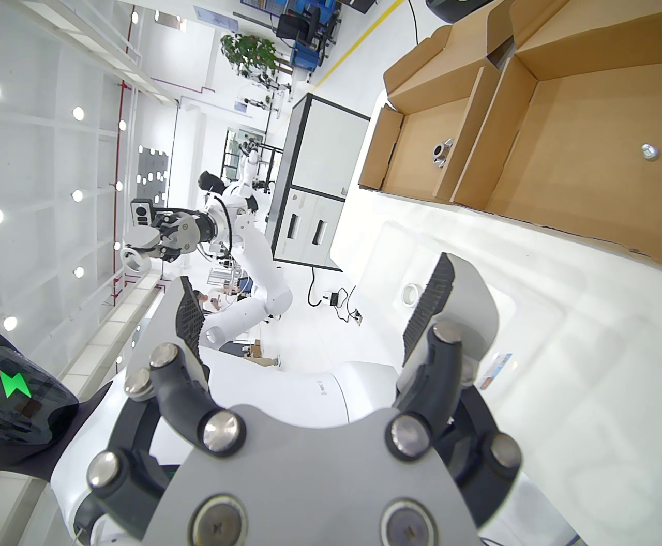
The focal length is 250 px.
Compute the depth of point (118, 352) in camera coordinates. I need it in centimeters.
I'd estimate 507.5 cm.
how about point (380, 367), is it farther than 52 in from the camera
no
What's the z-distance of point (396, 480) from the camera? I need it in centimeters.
I'd say 4.8 cm.
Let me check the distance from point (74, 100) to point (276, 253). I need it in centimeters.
Straight line: 508.9 cm.
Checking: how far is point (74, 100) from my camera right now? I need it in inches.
Estimated at 144.2 in.
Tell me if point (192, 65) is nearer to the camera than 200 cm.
no
